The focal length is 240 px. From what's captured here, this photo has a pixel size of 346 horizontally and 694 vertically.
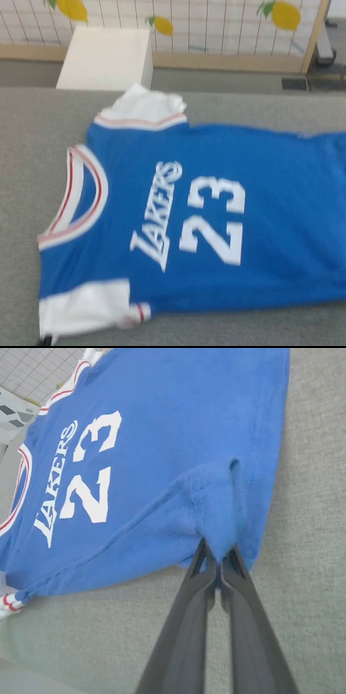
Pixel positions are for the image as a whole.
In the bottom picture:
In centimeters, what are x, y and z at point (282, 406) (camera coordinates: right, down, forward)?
(6.9, -7.3, 14.0)

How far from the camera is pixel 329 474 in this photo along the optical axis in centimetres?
11.7

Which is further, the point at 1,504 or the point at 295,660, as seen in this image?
the point at 1,504

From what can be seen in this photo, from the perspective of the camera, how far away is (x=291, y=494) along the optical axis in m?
0.129

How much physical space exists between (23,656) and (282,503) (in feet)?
1.211

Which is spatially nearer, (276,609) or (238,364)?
(276,609)

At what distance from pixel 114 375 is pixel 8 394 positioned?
1237mm

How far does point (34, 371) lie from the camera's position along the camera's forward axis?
1.071 metres

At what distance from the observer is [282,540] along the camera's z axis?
0.130m

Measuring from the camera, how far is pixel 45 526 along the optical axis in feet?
1.028

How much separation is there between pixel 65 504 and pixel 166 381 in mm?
172

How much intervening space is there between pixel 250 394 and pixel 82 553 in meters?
0.202

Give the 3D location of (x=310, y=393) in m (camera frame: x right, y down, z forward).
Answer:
(0.082, -0.077, 0.130)

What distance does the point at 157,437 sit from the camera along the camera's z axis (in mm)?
204

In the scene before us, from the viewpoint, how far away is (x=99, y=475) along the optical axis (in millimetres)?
250

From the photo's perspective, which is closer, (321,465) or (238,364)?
(321,465)

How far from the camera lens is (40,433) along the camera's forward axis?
16.79 inches
